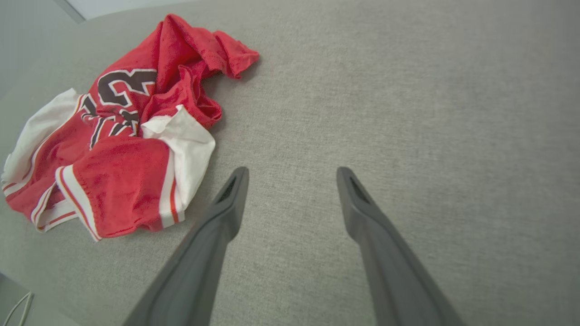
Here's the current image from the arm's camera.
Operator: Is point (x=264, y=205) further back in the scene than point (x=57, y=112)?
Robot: no
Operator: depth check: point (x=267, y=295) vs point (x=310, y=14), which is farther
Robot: point (x=310, y=14)
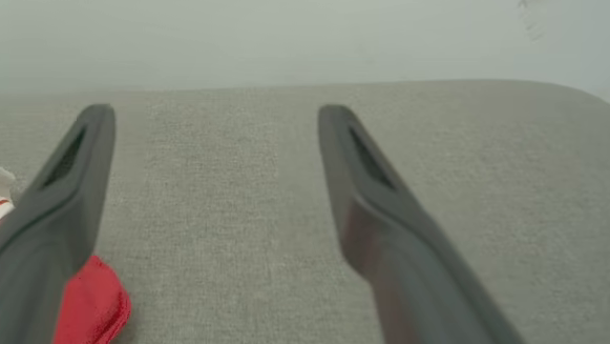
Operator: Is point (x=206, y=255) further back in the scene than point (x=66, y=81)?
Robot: no
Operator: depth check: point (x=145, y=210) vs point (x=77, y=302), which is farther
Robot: point (x=145, y=210)
